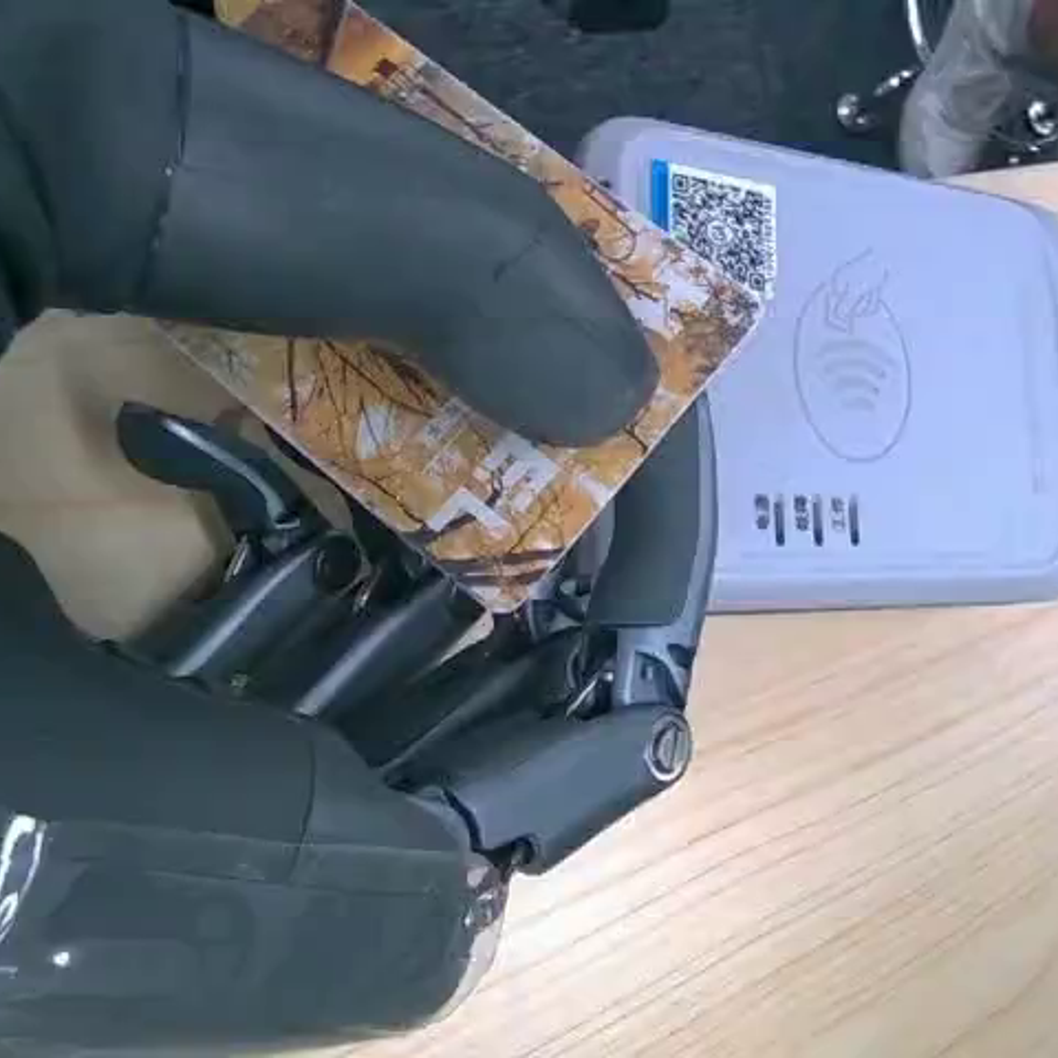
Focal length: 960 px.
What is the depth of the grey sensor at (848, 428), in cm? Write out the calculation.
Real size ≈ 8.2 cm
Edges: (838, 161), (856, 606)
Apparent size = √((856 − 838)² + (606 − 161)²) = 445 px
Distance = focal length × real size / apparent size = 960 × 8.2 / 445 = 17.7 cm
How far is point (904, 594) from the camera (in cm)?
18.0
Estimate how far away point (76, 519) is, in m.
0.145
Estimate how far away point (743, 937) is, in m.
0.190
